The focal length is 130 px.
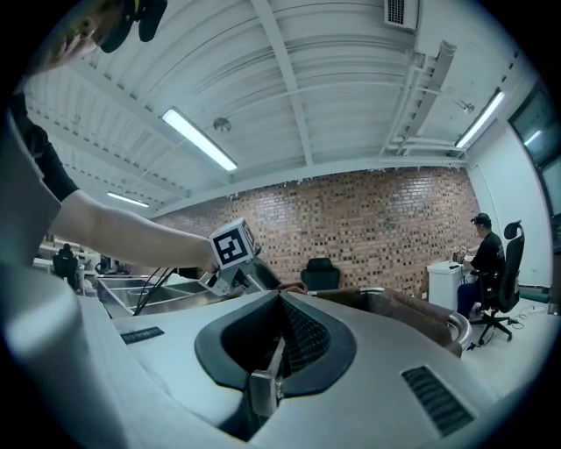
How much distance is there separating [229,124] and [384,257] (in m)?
3.439

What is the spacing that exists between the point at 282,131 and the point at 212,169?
196.5 cm

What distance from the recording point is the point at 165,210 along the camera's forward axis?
491.1 cm

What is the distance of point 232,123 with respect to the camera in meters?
2.014

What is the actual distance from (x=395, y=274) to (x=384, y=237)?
0.743 metres

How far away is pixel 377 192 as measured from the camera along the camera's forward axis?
234.0 centimetres

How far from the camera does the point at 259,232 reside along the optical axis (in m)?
3.066

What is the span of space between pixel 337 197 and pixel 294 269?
1734mm

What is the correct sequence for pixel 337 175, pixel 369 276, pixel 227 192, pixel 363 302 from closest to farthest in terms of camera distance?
1. pixel 363 302
2. pixel 369 276
3. pixel 337 175
4. pixel 227 192

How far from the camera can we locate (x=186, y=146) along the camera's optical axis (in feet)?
7.314

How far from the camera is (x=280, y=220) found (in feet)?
9.658

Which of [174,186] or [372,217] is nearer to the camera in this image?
[372,217]

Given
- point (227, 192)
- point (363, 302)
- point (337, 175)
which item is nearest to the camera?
point (363, 302)

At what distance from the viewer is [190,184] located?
392.1cm

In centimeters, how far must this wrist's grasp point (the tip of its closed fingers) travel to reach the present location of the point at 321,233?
264.1

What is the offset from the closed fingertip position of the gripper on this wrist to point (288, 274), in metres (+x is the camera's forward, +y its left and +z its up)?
(2.529, -0.273, -0.923)

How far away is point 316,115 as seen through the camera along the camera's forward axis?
1.885 m

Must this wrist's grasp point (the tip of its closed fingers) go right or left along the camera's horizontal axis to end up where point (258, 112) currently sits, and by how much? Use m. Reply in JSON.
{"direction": "left", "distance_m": 0.296}

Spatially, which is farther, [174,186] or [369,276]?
[174,186]

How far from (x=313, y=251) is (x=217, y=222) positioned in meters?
2.673

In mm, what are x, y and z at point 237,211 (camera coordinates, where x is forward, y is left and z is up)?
(3405, 996, 413)

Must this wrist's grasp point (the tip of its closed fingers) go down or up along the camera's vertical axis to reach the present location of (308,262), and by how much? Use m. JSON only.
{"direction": "down", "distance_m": 0.648}

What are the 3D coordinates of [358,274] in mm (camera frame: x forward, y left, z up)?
(2181, -1557, -873)

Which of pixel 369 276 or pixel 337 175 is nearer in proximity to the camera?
pixel 369 276

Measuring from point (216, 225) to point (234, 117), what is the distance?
270.9cm

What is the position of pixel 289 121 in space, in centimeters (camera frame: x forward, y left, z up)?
(205.5, -25.4, 194.7)

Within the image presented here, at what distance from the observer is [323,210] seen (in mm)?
2657
